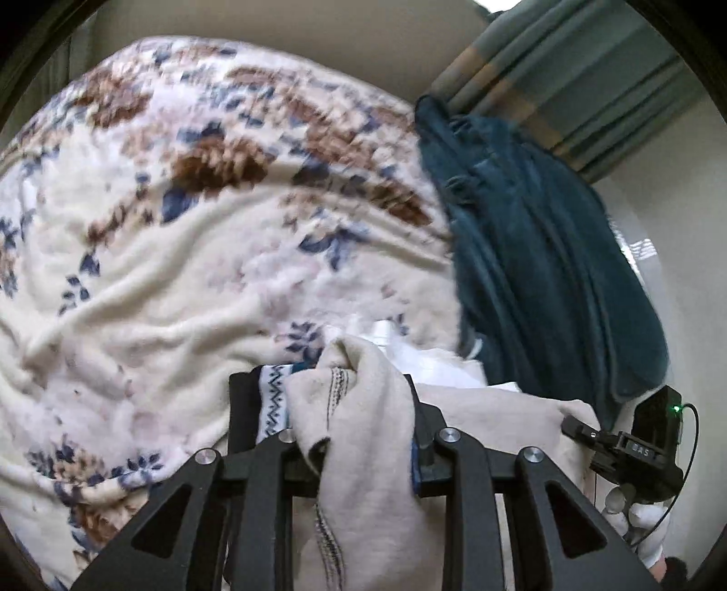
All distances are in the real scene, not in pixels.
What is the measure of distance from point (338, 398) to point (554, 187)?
67.5 centimetres

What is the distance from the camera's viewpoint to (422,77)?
29.04 inches

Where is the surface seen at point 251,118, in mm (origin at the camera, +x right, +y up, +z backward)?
(-192, 320, -361)

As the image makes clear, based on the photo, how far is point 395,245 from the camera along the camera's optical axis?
0.408 metres

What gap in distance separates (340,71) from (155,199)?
88.3 cm

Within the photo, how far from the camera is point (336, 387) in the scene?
100 millimetres

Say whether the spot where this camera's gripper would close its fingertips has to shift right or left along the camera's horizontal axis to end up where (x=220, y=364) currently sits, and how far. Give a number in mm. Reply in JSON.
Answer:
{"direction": "left", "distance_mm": 137}

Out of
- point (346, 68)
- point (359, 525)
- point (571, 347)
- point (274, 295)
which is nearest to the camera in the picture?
point (359, 525)

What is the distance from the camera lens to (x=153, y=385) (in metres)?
0.191

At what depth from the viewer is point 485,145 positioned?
52.0 centimetres

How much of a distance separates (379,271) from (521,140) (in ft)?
1.892

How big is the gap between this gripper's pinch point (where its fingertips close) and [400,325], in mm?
238

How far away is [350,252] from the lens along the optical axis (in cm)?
36.6

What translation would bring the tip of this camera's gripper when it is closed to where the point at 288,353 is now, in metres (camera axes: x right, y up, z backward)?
(-0.079, -0.011, -0.146)

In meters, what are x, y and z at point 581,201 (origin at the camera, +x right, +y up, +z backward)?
(0.521, 0.258, -0.484)

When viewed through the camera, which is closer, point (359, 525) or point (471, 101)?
point (359, 525)

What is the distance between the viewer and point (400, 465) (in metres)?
0.075

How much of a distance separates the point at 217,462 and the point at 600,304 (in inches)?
22.99

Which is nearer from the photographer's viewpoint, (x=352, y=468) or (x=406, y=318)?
(x=352, y=468)

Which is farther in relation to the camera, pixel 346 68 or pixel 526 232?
pixel 346 68

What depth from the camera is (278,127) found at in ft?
1.251

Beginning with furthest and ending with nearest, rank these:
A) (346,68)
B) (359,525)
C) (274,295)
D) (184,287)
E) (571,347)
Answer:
(346,68)
(571,347)
(274,295)
(184,287)
(359,525)

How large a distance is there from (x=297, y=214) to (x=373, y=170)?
19.1cm

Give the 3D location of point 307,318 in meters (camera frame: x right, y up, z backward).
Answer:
(-0.064, -0.012, -0.302)

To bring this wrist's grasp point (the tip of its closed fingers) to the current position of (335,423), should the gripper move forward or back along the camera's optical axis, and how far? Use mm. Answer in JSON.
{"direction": "back", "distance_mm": 49}

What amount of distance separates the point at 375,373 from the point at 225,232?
267 millimetres

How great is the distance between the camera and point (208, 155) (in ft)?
0.979
